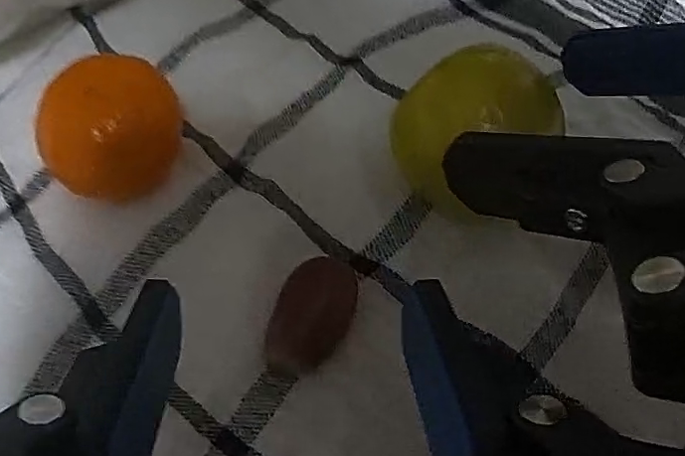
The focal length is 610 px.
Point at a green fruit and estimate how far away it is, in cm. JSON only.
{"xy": [482, 88], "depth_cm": 14.8}
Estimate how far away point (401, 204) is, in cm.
17.6
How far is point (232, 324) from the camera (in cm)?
15.3
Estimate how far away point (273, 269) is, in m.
0.16
